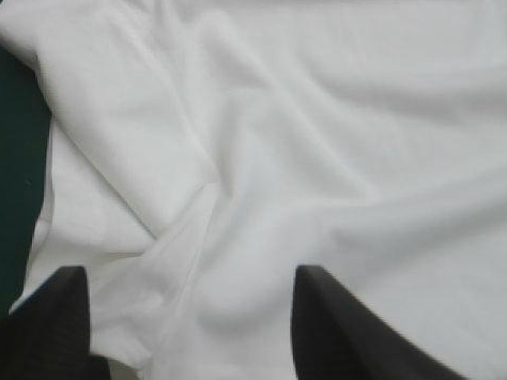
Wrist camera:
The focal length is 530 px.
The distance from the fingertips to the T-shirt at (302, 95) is 16.8 cm.
